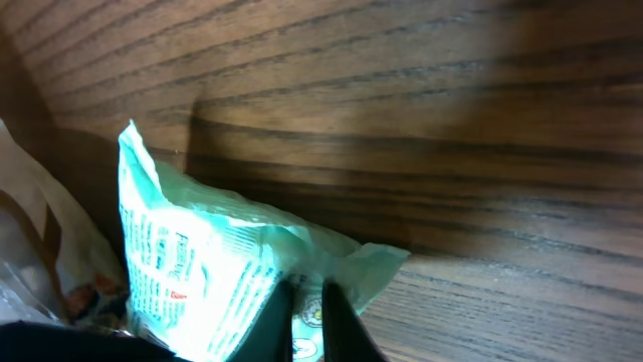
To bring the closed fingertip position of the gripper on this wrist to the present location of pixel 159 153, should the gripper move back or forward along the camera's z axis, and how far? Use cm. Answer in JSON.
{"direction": "forward", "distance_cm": 2.7}

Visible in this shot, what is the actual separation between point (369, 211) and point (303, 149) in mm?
25

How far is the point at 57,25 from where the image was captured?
0.113 meters

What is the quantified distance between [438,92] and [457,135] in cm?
1.0

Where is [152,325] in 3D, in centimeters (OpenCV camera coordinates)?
(-6.8, 5.9, 13.1)

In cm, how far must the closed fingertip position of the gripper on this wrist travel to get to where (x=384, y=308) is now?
2.6

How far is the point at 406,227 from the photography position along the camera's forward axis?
0.088 m

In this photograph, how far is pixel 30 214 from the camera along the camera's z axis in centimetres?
14.3

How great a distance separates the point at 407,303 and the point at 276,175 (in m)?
0.057

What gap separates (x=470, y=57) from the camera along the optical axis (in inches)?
2.49

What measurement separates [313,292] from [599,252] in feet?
0.221

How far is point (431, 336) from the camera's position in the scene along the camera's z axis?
0.103m

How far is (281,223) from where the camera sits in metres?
0.090

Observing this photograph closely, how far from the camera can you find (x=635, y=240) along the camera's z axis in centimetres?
6.5

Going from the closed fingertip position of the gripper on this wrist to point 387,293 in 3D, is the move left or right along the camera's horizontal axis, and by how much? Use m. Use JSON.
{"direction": "right", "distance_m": 0.022}

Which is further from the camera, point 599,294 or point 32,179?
point 32,179

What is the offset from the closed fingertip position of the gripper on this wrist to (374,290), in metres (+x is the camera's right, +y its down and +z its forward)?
(0.017, -0.002, 0.002)

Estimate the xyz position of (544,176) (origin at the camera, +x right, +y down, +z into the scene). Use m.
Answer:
(0.047, -0.001, 0.067)

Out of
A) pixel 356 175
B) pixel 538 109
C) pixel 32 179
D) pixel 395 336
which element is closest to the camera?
pixel 538 109

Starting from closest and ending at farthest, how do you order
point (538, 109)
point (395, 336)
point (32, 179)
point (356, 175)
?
point (538, 109) < point (356, 175) < point (395, 336) < point (32, 179)

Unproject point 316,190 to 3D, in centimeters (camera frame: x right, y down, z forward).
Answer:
(0.0, 0.3, 9.6)

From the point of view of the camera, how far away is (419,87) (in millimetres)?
70

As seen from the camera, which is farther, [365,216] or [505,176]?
[365,216]

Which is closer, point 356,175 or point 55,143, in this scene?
point 356,175

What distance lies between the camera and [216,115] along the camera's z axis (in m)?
0.100

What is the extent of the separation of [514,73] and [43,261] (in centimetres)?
19.4
